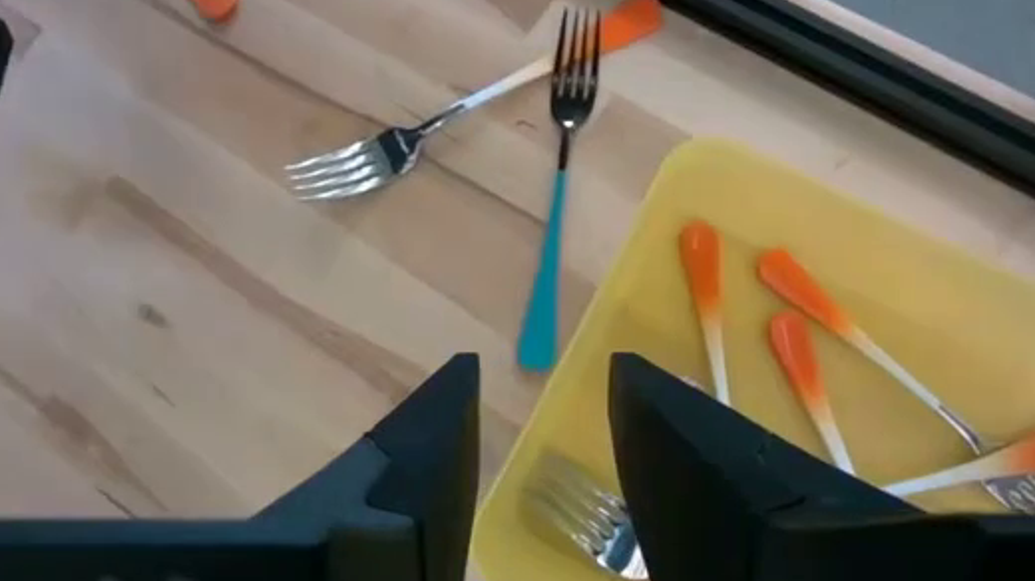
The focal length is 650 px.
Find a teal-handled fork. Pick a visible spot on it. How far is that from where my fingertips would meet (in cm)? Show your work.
Where the fingertips would meet: pixel (561, 390), depth: about 10.9 cm
Teal-handled fork: pixel (574, 74), depth: about 32.5 cm
Forward = object depth - fingertip depth = 32.5 - 10.9 = 21.6 cm
Right of the fingertips: about 2.7 cm
Down from the fingertips: about -12.1 cm
Straight-line distance = sqrt(forward^2 + right^2 + down^2) = sqrt(21.6^2 + 2.7^2 + (-12.1)^2) = 24.9 cm
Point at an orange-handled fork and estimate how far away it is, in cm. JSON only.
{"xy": [1030, 492], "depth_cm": 26.7}
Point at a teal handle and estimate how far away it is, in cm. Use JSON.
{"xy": [538, 337], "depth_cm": 30.4}
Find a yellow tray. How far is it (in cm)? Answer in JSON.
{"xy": [1016, 353], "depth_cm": 27.8}
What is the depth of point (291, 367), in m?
0.319
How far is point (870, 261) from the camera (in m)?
0.293
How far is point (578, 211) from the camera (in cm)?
31.5
